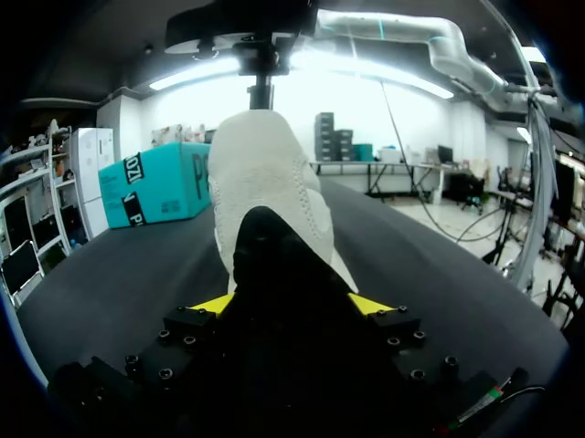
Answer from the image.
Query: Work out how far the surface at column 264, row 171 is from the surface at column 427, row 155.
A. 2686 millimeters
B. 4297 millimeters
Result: B. 4297 millimeters
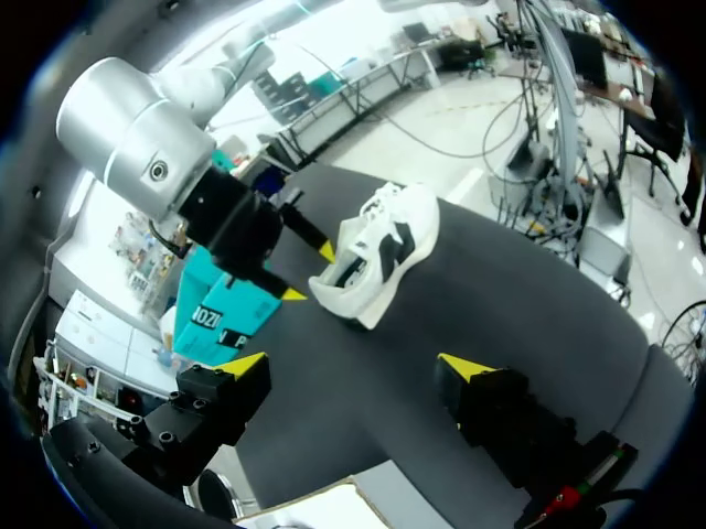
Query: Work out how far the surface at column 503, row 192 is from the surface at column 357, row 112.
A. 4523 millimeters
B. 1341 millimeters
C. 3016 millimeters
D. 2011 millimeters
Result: C. 3016 millimeters
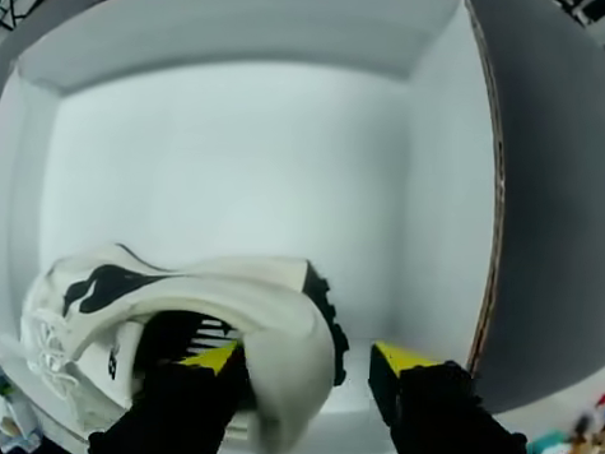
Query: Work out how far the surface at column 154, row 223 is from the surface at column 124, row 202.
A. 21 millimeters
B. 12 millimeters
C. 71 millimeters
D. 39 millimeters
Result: D. 39 millimeters
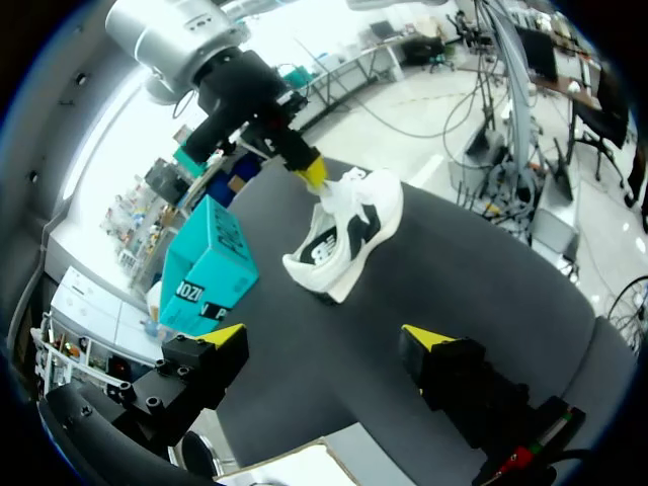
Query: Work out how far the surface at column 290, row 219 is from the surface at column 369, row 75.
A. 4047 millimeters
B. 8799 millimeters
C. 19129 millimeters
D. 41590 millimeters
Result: A. 4047 millimeters
